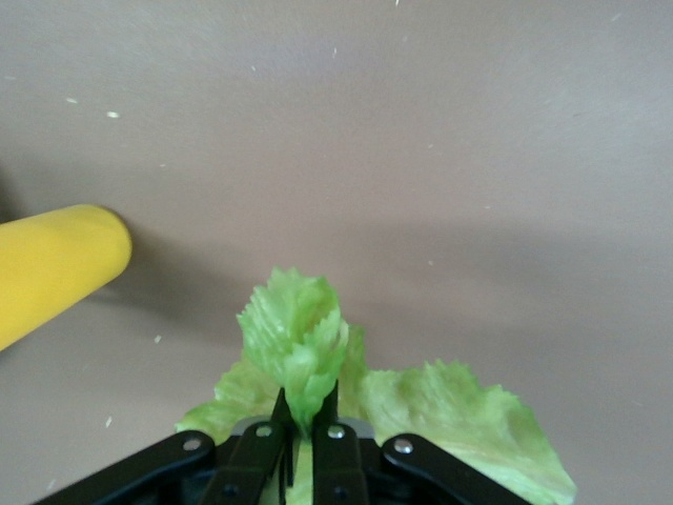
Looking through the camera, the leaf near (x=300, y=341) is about 13.5 cm away.
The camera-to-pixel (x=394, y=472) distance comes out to 10.4 cm.
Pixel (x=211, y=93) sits 22.0 cm from the camera.
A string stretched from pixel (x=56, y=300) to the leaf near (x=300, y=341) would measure 12.3 cm.
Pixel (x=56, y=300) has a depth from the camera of 18.0 cm.
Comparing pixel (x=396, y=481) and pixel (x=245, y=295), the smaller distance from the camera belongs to pixel (x=396, y=481).
